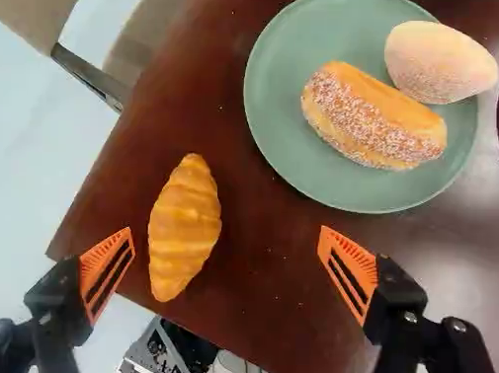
**Reading the picture as a north-up map, is the golden croissant further south than the sugared roll?**
Yes.

**For an observer opposite the camera and looking at it, does the sugared roll appear to the right of the golden croissant?**
No.

**To push the sugared roll toward the golden croissant, should I put my hand on the right or left side of the sugared roll, as seen from the camera?**
Right.

**Which way, right or left, should the green plate at (345, 23) be pushed, as seen from the camera, to bring it to the middle of the picture?**
Left.

**Were the green plate at (345, 23) exchanged with an item placed at the very middle of the picture, in which direction, left or right, would the green plate at (345, 23) be carried?**
Left.

